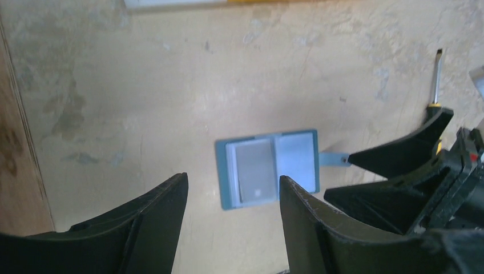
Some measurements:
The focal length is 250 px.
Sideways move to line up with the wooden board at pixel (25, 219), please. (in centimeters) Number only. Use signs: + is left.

25.3

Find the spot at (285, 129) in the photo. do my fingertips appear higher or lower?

lower

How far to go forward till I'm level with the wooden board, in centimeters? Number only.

4.1

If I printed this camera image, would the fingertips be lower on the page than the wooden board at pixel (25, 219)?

no

